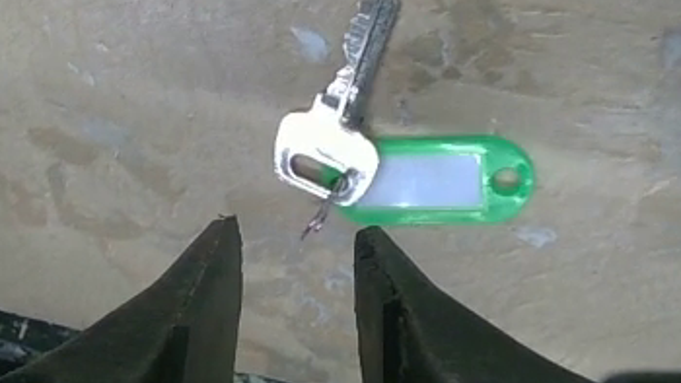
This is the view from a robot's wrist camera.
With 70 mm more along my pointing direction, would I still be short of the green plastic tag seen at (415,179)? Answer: no
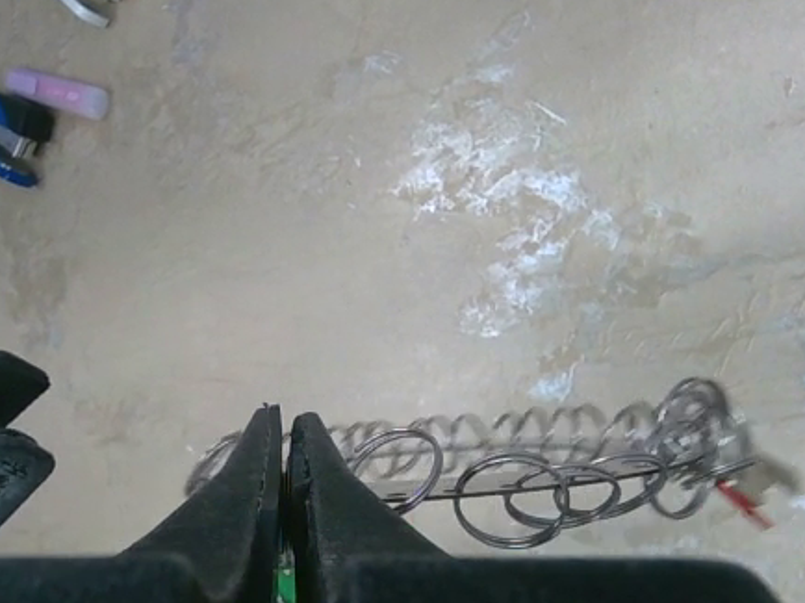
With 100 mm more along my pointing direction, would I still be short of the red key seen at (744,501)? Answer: no
